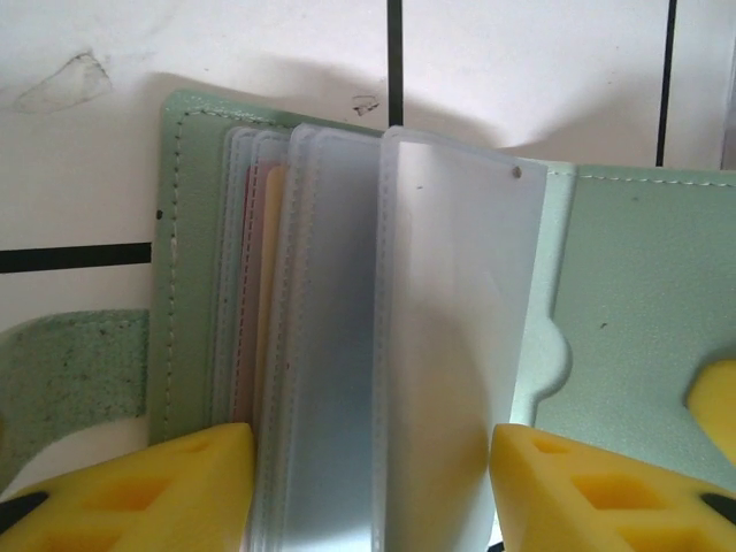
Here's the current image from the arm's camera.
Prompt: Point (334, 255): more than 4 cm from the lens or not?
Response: Yes.

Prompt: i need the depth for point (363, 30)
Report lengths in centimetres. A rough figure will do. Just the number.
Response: 10

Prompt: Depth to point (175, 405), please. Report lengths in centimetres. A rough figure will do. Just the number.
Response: 9

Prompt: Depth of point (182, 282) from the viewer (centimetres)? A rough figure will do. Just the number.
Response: 9

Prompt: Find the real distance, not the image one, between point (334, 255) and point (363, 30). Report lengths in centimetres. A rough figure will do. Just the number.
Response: 5

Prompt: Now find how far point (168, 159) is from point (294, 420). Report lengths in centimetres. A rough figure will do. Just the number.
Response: 6

